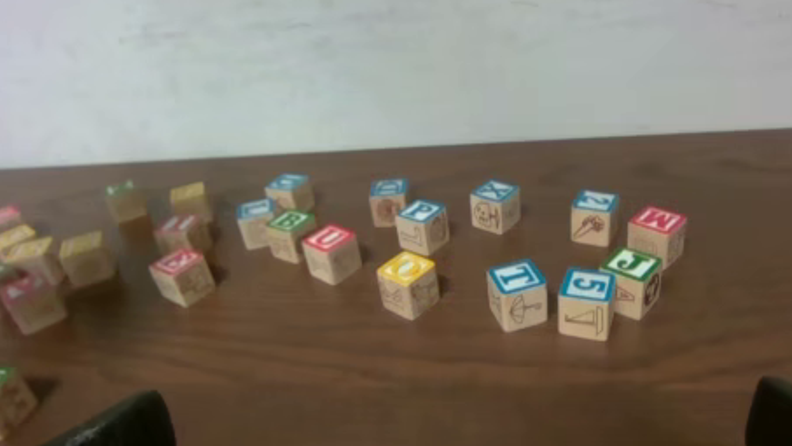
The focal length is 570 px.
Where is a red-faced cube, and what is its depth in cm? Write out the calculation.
Pixel: (658, 226)
Edge pixels: (628, 228), (683, 244)
Apparent span = sqrt((683 - 628)**2 + (244 - 228)**2) = 57 px
Physical span ~ 4.0 cm
Depth = focal length * physical span / apparent span = 570 * 4.0 / 57 = 40.0 cm
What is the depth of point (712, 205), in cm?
45.7
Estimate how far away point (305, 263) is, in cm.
45.1
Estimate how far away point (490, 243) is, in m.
0.444
